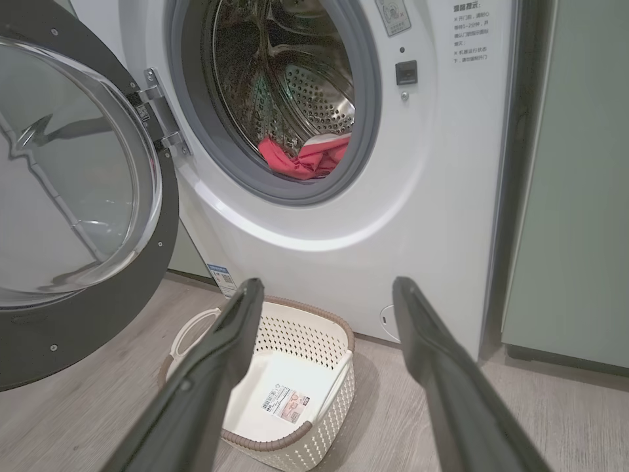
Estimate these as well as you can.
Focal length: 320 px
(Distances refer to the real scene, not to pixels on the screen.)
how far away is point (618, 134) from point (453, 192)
163 mm.
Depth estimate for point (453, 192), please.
393 mm.
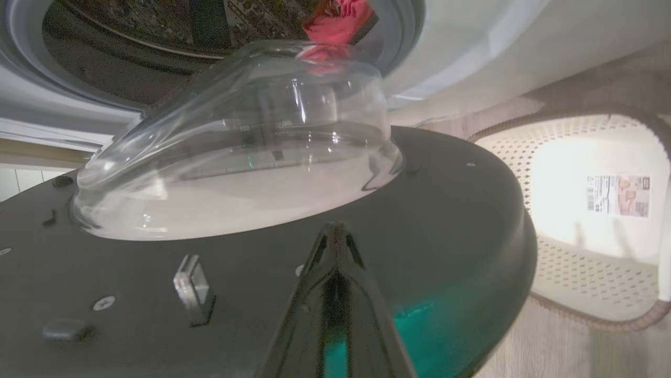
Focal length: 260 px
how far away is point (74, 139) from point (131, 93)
96 mm.
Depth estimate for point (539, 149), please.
463 mm.
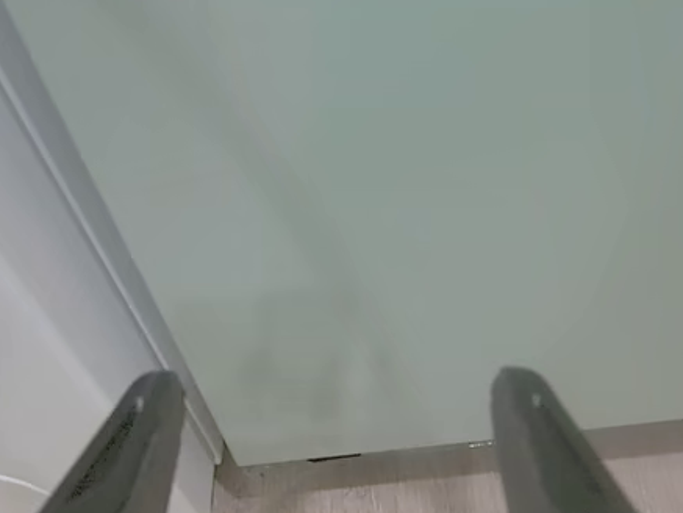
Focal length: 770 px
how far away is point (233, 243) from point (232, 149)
40 mm.
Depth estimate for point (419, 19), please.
205 mm.
